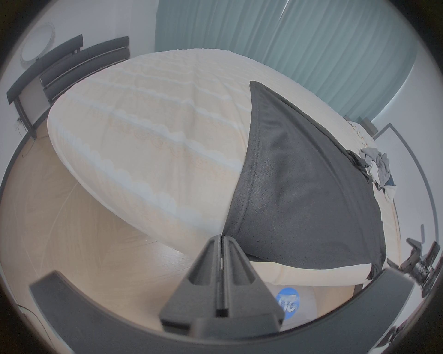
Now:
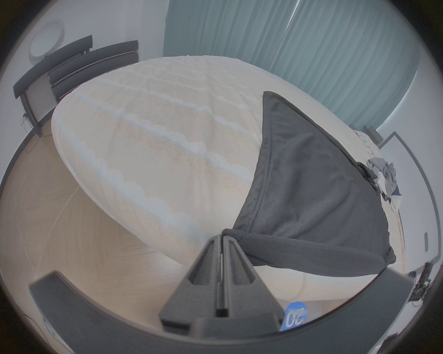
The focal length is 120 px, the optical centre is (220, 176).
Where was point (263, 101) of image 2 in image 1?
[250, 92]
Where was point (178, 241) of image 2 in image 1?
[159, 218]
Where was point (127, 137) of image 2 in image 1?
[117, 131]
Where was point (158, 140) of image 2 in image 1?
[143, 132]
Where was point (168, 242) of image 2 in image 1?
[152, 219]
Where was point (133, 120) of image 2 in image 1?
[122, 116]
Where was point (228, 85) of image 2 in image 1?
[214, 78]
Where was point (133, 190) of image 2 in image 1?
[122, 175]
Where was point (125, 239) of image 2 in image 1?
[123, 232]
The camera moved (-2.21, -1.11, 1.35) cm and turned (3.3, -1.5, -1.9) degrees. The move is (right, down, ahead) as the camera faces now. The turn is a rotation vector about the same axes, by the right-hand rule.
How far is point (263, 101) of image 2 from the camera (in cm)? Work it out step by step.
Same point in image 1: (250, 92)
Lens distortion: too large to triangulate
Depth ~ 26.1 cm
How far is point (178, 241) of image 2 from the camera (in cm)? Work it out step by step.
Same point in image 1: (159, 218)
Lens distortion: too large to triangulate
Depth ~ 9.3 cm
